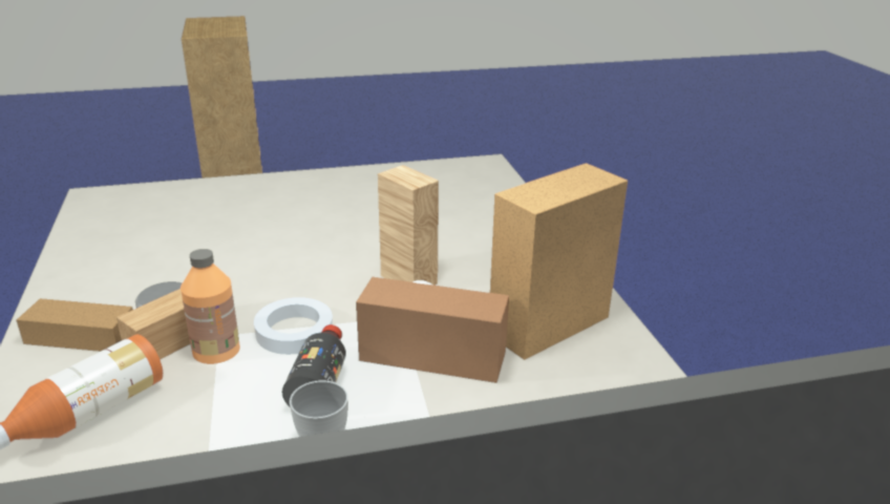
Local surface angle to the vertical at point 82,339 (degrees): 0
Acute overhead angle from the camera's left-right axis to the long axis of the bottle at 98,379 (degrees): 51
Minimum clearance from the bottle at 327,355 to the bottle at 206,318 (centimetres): 10
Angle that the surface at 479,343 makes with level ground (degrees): 90
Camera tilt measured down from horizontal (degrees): 29
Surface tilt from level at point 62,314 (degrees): 0
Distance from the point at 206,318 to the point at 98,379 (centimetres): 15
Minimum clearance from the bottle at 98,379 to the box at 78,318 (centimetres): 5
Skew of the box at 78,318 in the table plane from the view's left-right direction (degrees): 7
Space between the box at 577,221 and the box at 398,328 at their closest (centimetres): 1
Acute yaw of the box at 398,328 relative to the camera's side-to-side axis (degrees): 13
